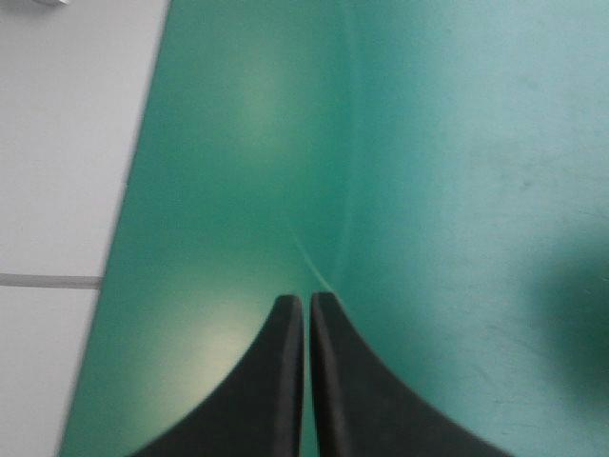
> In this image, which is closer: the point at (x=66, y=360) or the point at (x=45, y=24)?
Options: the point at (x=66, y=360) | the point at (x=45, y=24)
the point at (x=66, y=360)
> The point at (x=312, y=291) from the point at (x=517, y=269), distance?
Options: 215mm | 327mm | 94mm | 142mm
142mm
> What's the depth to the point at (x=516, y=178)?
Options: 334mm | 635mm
334mm
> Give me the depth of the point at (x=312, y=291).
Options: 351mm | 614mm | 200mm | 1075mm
351mm
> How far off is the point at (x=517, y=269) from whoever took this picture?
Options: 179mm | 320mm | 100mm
320mm
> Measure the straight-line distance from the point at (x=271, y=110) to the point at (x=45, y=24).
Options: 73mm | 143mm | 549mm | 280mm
280mm
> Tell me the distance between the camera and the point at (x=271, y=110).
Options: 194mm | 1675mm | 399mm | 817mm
399mm
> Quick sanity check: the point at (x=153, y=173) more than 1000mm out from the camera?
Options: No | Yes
No
